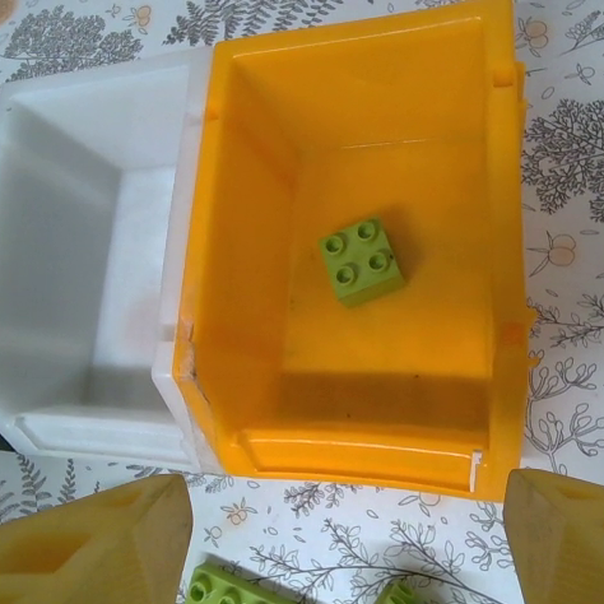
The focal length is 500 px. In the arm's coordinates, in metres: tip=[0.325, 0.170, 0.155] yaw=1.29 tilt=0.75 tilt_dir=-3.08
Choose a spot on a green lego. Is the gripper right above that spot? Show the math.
Green lego: at (217, 591)
Spot straight below the gripper: (427, 465)
Error right in the image ~ -0.106 m
Error up in the image ~ -0.059 m
Image right, in the arm's axes = (cos(yaw), sin(yaw)) = (cos(1.29), sin(1.29)) = (0.277, 0.961)
Image up, in the arm's axes = (-sin(yaw), cos(yaw)) = (-0.961, 0.277)
Move = error right * image right + error up * image up = -0.106 * (0.277, 0.961) + (-0.059) * (-0.961, 0.277) = (0.027, -0.118) m
New position = tip + move = (0.325, 0.170) + (0.027, -0.118) = (0.352, 0.052) m
Length of the move = sqrt(0.027**2 + (-0.118)**2) = 0.121 m
Lined up (within 0.02 m)? 0.121 >= 0.02, so no
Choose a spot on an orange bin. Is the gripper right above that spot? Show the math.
Orange bin: at (386, 117)
Spot straight below the gripper: (427, 465)
Error right in the image ~ -0.011 m
Error up in the image ~ 0.158 m
Image right, in the arm's axes = (cos(yaw), sin(yaw)) = (cos(1.29), sin(1.29)) = (0.277, 0.961)
Image up, in the arm's axes = (-sin(yaw), cos(yaw)) = (-0.961, 0.277)
Move = error right * image right + error up * image up = -0.011 * (0.277, 0.961) + 0.158 * (-0.961, 0.277) = (-0.155, 0.033) m
New position = tip + move = (0.325, 0.170) + (-0.155, 0.033) = (0.170, 0.203) m
Length of the move = sqrt((-0.155)**2 + 0.033**2) = 0.158 m
Lined up (within 0.02 m)? 0.158 >= 0.02, so no
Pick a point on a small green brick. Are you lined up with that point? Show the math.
Small green brick: at (358, 255)
Spot straight below the gripper: (427, 465)
Error right in the image ~ -0.027 m
Error up in the image ~ 0.091 m
Image right, in the arm's axes = (cos(yaw), sin(yaw)) = (cos(1.29), sin(1.29)) = (0.277, 0.961)
Image up, in the arm's axes = (-sin(yaw), cos(yaw)) = (-0.961, 0.277)
Move = error right * image right + error up * image up = -0.027 * (0.277, 0.961) + 0.091 * (-0.961, 0.277) = (-0.095, -0.001) m
New position = tip + move = (0.325, 0.170) + (-0.095, -0.001) = (0.230, 0.169) m
Length of the move = sqrt((-0.095)**2 + (-0.001)**2) = 0.095 m
Lined up (within 0.02 m)? 0.095 >= 0.02, so no
